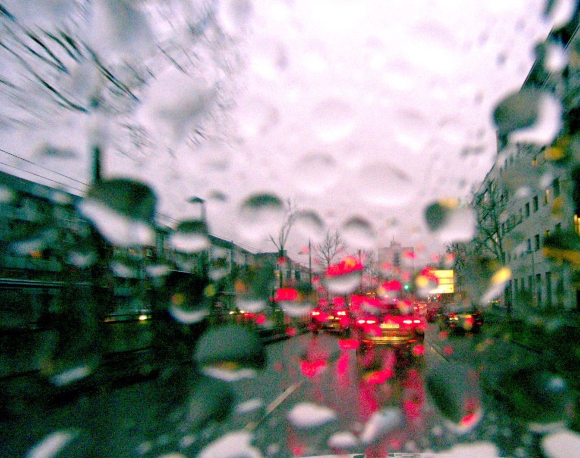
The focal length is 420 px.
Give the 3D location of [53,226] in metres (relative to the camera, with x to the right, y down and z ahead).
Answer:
(-26.49, 0.28, 56.54)

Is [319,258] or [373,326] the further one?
[319,258]

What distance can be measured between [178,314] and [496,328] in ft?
41.9

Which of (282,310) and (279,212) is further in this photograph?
(279,212)

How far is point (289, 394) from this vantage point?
694 cm

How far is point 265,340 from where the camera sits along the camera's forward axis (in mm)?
16580

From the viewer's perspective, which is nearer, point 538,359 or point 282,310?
point 538,359

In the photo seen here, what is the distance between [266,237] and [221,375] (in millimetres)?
15015

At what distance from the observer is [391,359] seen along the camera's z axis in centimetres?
980

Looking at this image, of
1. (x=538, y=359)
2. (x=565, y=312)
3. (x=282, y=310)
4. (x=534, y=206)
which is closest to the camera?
(x=538, y=359)

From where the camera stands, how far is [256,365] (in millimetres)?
10615

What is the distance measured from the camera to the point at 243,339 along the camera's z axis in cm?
1568

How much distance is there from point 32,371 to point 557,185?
34.3 ft

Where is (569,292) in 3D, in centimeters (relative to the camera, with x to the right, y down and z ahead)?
(1983, 414, 2617)

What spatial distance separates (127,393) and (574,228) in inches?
1170

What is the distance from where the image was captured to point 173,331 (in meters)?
11.9

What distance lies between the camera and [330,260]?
3467 cm

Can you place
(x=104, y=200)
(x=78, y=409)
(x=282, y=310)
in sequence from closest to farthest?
1. (x=78, y=409)
2. (x=104, y=200)
3. (x=282, y=310)

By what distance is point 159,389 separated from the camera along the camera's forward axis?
796cm

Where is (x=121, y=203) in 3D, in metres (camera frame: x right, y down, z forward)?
(-3.75, -0.50, 11.02)

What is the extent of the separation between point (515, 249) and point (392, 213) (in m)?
14.0

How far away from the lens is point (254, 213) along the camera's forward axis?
2337cm

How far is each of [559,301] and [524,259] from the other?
394 inches
